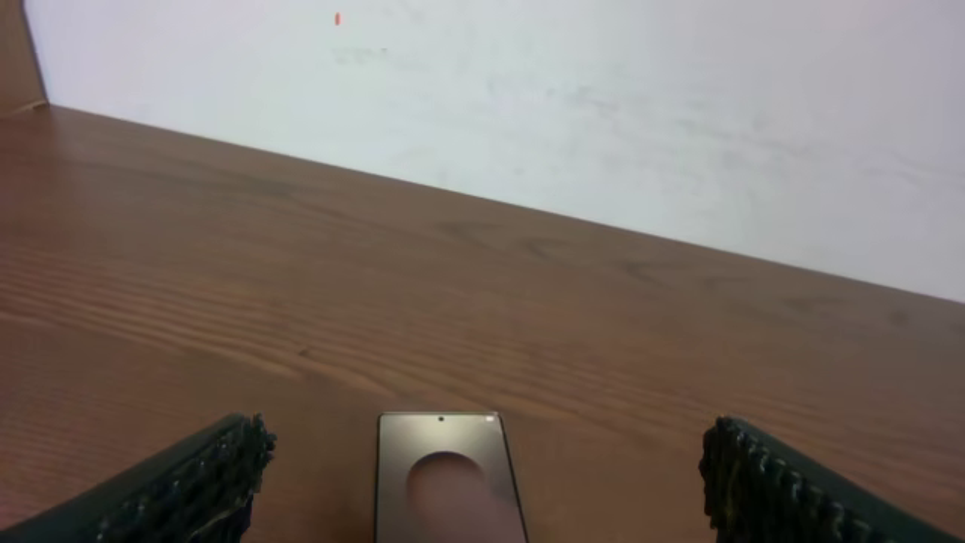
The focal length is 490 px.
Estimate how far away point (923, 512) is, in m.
0.32
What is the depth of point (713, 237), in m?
0.63
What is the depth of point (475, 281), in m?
0.45
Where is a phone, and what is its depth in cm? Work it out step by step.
Location: (447, 496)
Edges: (377, 478), (513, 478)
Size in pixels = 513 - 377 = 136 px
True size ≈ 7.4 cm
Distance from the camera = focal length · true size / size in pixels = 490 · 7.4 / 136 = 26.7 cm
